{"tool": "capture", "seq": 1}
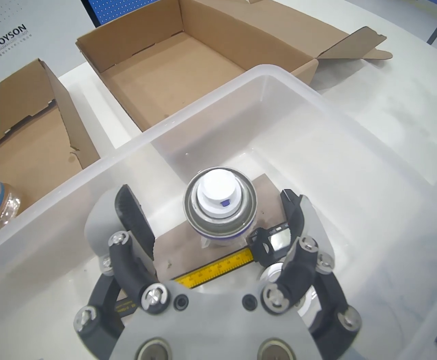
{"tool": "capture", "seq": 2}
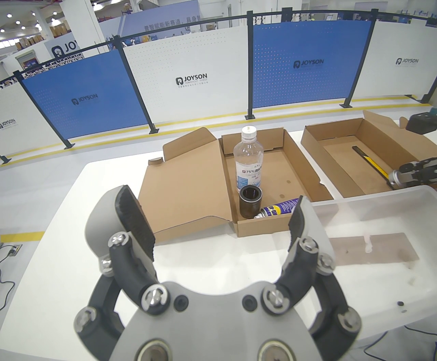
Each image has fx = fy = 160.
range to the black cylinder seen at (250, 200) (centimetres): 35
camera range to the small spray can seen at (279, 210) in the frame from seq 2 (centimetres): 35
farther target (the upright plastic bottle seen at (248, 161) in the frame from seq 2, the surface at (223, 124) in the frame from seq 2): surface at (223, 124) in the frame from seq 2
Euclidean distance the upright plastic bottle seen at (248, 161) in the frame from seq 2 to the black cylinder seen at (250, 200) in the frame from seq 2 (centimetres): 8
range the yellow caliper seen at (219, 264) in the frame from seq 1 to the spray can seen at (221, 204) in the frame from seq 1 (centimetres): 11
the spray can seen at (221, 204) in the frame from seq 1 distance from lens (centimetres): 8
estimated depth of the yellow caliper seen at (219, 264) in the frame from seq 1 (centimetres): 16
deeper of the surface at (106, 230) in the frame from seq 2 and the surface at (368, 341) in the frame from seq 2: surface at (368, 341) in the frame from seq 2
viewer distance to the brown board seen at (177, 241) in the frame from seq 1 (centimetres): 18
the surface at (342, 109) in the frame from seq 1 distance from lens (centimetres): 24
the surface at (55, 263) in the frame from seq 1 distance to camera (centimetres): 14
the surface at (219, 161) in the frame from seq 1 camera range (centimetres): 20
